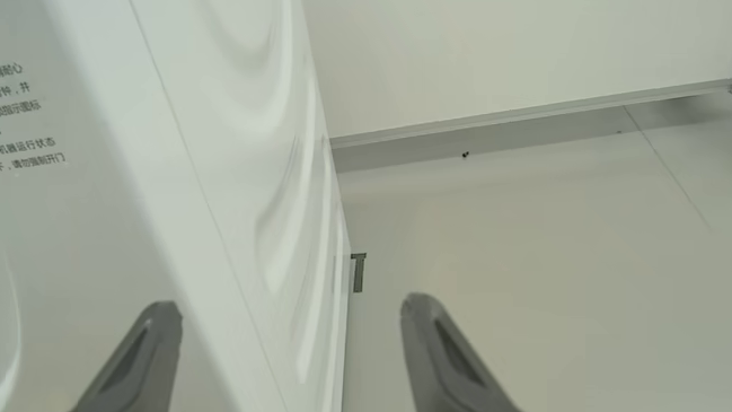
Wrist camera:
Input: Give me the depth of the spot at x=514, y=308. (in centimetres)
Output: 70.9 centimetres
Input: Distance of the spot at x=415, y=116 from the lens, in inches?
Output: 37.4 inches
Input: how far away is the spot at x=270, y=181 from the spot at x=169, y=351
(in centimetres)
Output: 31.3 centimetres
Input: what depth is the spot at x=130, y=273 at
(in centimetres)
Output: 23.2 centimetres
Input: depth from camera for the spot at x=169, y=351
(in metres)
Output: 0.094 metres
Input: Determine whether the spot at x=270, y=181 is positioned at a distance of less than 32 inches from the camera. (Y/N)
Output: Y
